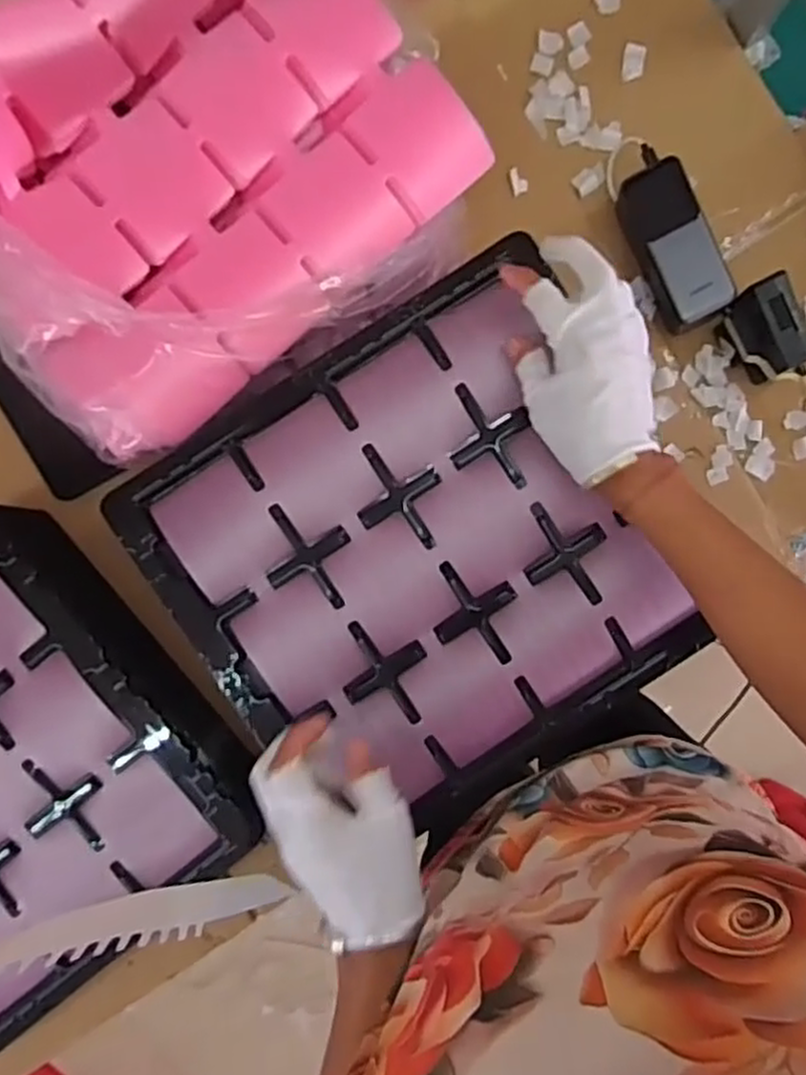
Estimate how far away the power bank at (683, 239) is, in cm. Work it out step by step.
Opposite edges: (641, 147), (717, 316)
Real span ≈ 16.0 cm
Span in the image = √((717 - 641)² + (316 - 147)²) = 185 px
Focal length ≈ 750 px
Distance = focal length × real span / span in the image = 750 × 16.0 / 185 = 64.9 cm
